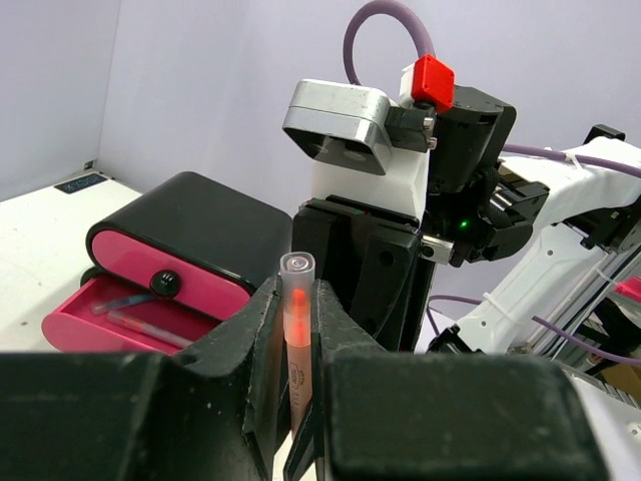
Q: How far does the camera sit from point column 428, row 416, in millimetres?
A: Depth: 31 mm.
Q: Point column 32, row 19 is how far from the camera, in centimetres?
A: About 59.1 cm from the camera.
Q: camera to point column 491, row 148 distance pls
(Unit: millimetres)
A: It's about 250 mm away.
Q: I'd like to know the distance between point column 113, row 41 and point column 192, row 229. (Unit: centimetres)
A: It comes to 56.4 cm.
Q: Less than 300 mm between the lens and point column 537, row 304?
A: nope
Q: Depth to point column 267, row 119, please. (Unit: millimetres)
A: Depth: 767 mm.
